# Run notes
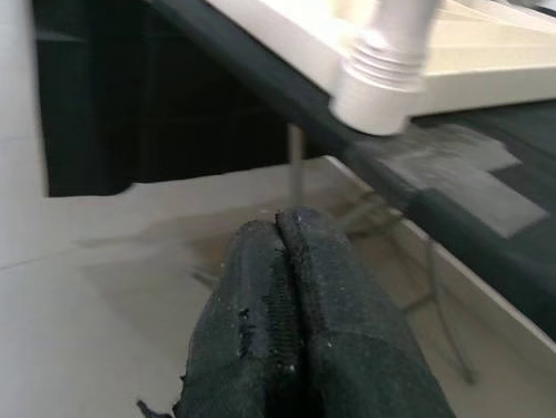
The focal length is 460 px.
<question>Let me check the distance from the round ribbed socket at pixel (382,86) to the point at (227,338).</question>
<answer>29.4 cm</answer>
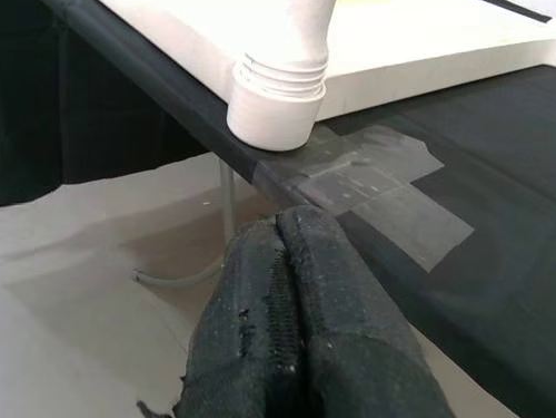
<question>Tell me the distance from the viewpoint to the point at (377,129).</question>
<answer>34.8 cm</answer>
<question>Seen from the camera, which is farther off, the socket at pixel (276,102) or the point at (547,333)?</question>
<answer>The socket at pixel (276,102)</answer>
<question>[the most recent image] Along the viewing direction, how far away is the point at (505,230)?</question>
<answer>27.7 cm</answer>
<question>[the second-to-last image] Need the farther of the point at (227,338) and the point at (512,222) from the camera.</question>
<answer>The point at (512,222)</answer>
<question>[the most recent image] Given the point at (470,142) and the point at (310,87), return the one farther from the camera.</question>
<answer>The point at (470,142)</answer>
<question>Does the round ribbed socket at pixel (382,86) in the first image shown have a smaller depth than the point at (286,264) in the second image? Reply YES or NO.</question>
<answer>NO</answer>
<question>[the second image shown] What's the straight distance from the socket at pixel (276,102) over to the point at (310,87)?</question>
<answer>2.2 cm</answer>
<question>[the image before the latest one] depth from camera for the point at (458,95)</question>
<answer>39.9 cm</answer>
